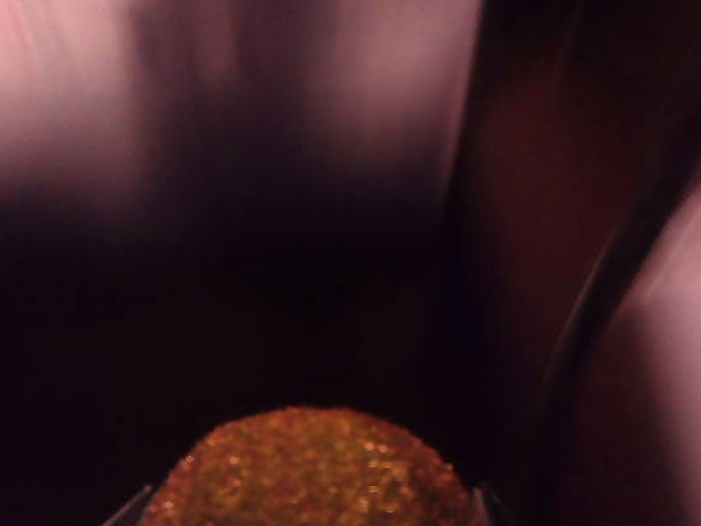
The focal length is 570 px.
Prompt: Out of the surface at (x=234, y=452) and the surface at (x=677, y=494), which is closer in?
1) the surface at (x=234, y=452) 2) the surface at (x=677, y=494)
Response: 1

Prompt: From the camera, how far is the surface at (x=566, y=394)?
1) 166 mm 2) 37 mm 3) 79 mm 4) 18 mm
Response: 1

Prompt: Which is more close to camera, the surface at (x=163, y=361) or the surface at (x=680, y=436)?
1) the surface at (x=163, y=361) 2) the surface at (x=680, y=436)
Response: 2

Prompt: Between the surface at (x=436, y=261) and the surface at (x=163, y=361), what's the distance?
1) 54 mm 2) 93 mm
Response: 2

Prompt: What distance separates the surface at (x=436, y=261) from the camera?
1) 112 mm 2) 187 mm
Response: 2

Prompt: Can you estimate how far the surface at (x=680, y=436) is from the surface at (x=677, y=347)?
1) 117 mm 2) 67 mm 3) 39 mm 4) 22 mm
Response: 4

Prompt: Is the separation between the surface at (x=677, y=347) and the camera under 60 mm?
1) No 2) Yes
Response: 1

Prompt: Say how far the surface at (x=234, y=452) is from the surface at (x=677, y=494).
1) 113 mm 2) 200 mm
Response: 1

